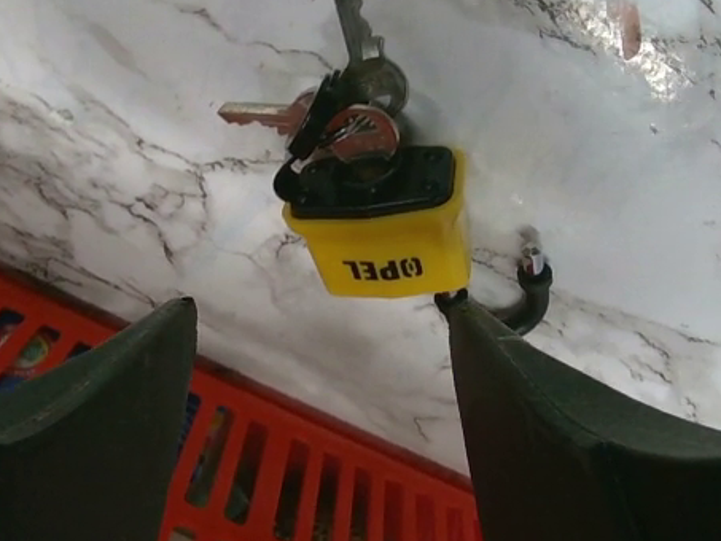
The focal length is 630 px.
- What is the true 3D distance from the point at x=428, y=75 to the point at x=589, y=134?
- 1.8 in
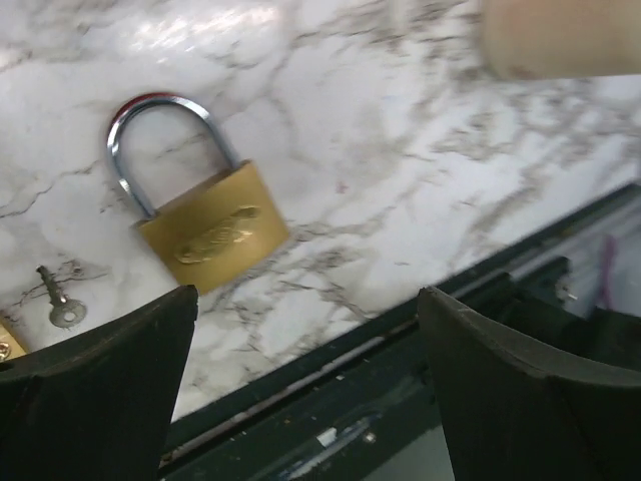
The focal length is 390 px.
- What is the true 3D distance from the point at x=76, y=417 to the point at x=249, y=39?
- 7.4 in
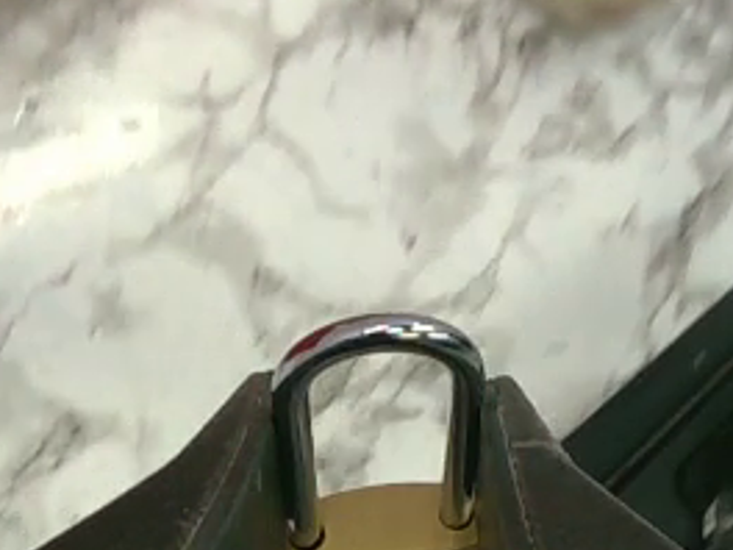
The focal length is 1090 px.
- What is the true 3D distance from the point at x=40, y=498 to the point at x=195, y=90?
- 6.1 in
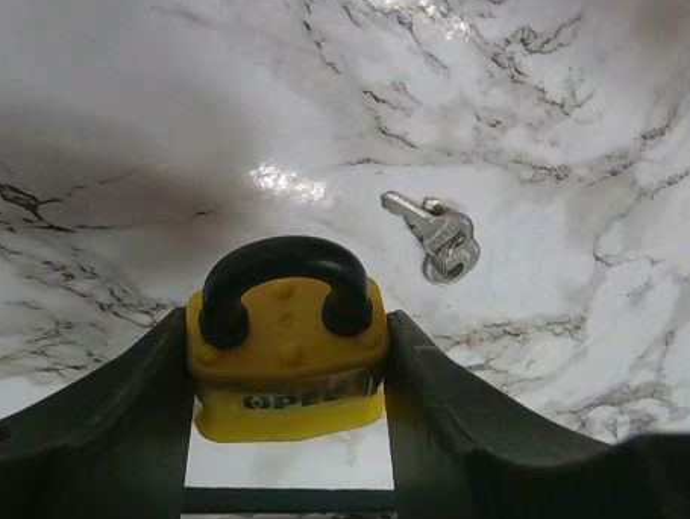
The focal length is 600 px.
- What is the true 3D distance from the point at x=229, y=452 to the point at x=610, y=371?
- 8.7 in
